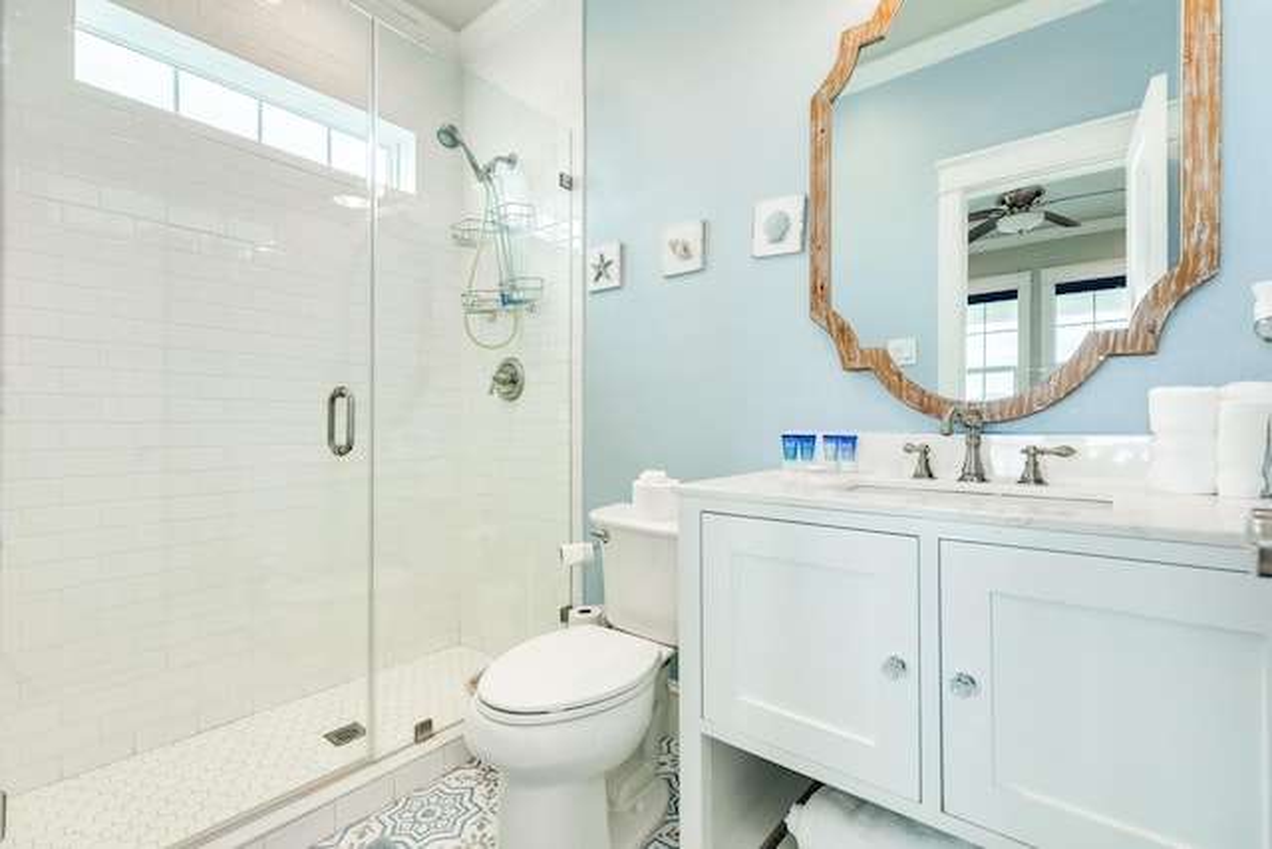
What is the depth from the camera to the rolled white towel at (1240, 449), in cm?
108.8
